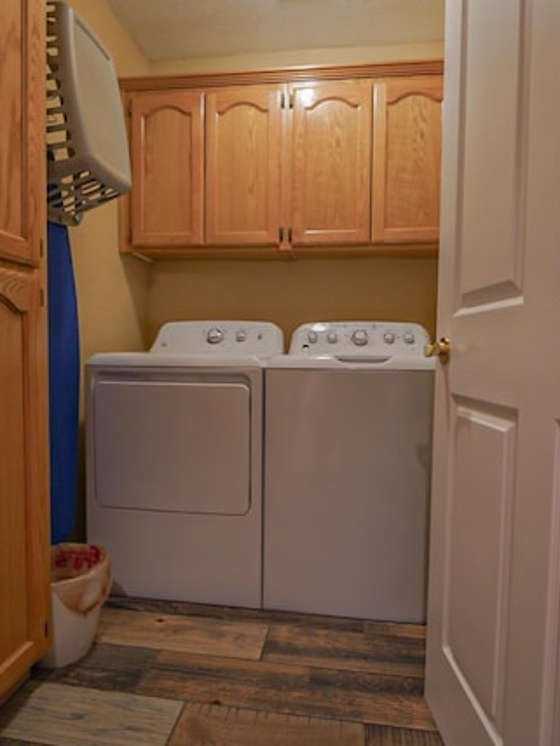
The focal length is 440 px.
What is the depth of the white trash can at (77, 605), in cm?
130.2
